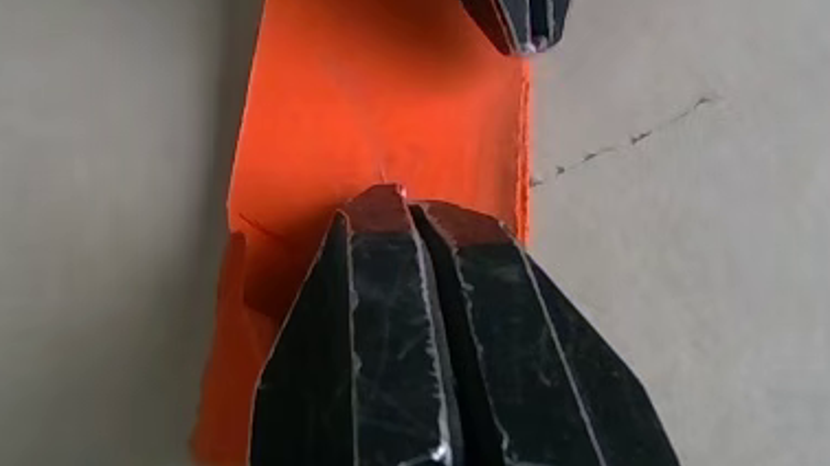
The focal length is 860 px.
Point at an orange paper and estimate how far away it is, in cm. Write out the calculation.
Location: (380, 84)
Opposite edges: (247, 110), (527, 157)
Apparent size = √((527 − 247)² + (157 − 110)²) = 284 px
True size ≈ 3.7 cm
Distance from the camera = focal length × true size ÷ apparent size = 860 × 3.7 ÷ 284 = 11.2 cm
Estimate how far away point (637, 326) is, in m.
0.106
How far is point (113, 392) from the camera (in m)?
0.101
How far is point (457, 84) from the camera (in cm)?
11.7
